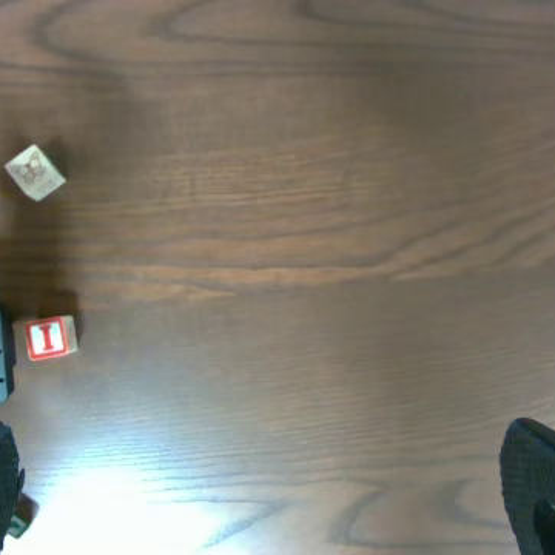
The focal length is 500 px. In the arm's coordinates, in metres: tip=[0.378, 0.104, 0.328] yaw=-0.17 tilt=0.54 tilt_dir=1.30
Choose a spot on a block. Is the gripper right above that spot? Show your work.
Block: pixel (36, 176)
Going straight down, the gripper lands at: (228, 358)
Error right in the image ≈ -0.157 m
Error up in the image ≈ 0.146 m
Image right, in the arm's axes = (cos(yaw), sin(yaw)) = (cos(-0.17), sin(-0.17)) = (0.986, -0.169)
Image up, in the arm's axes = (-sin(yaw), cos(yaw)) = (0.169, 0.986)
Move = error right * image right + error up * image up = -0.157 * (0.986, -0.169) + 0.146 * (0.169, 0.986) = (-0.130, 0.170) m
Goal = tip + move = (0.378, 0.104) + (-0.130, 0.170) = (0.248, 0.274) m
Length of the move = sqrt((-0.130)^2 + 0.170^2) = 0.214 m
Lined up (within 0.02 m)? 0.214 >= 0.02, so no
